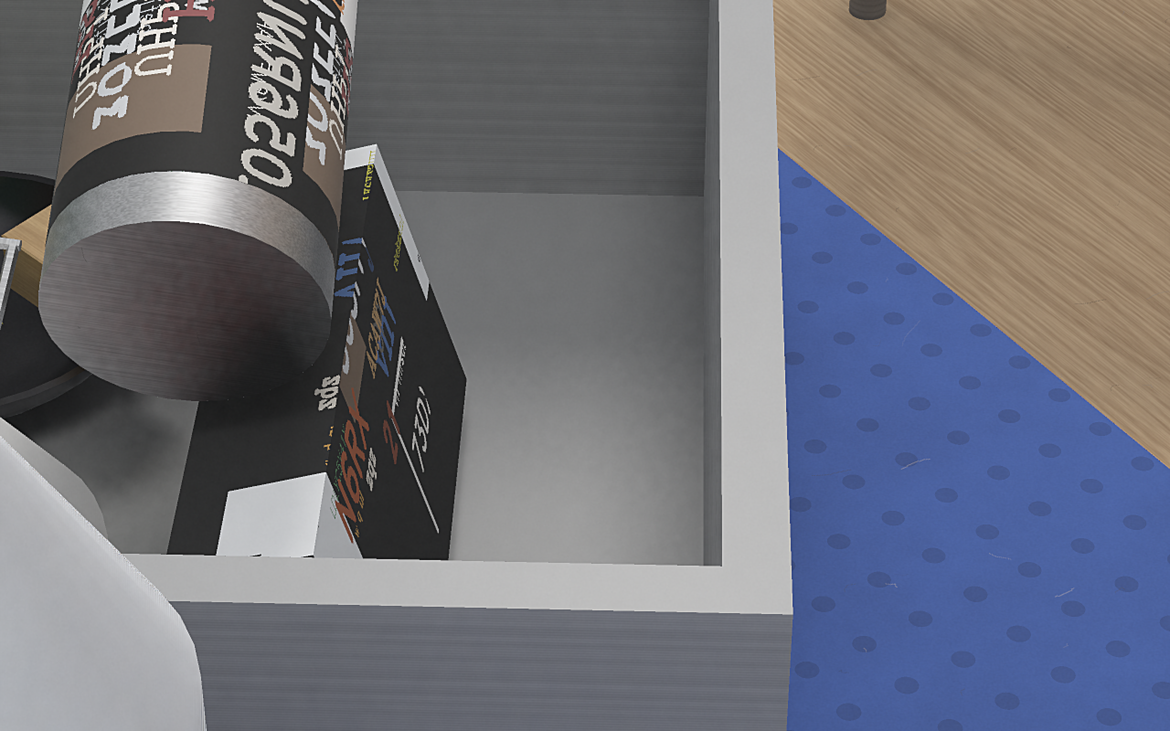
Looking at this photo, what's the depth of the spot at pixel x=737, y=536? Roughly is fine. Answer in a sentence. Judging by eye, the spot at pixel x=737, y=536 is 24 inches from the camera.
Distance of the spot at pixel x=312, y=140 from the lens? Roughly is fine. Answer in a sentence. Along the camera's viewing axis, the spot at pixel x=312, y=140 is 29 inches out.
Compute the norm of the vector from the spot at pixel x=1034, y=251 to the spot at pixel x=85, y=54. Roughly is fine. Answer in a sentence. The real-world distance between the spot at pixel x=1034, y=251 and the spot at pixel x=85, y=54 is approximately 54 inches.
